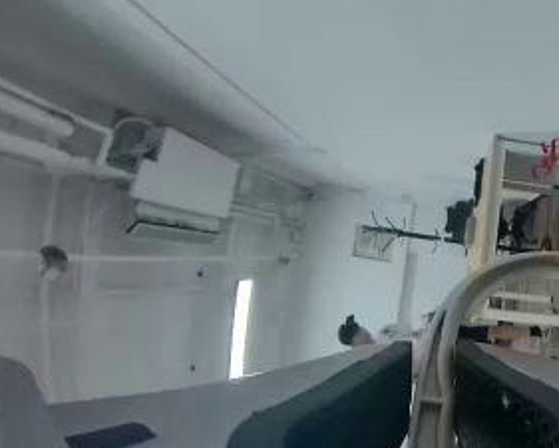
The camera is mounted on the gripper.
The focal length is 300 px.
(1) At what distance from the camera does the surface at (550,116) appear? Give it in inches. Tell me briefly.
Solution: Roughly 31.7 inches.
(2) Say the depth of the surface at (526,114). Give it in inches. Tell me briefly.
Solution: The depth is 34.5 inches.
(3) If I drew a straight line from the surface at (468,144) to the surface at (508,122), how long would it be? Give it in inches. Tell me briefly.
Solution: About 13.8 inches apart.
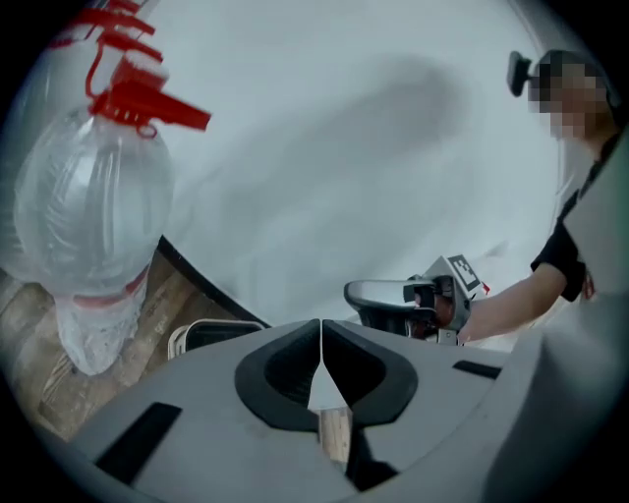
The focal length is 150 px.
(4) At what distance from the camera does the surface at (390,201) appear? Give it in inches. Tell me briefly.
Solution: Roughly 13.9 inches.
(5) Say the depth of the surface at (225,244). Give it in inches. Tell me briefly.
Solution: The depth is 15.5 inches.
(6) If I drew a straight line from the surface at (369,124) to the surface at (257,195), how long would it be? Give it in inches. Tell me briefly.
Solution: About 12.0 inches apart.
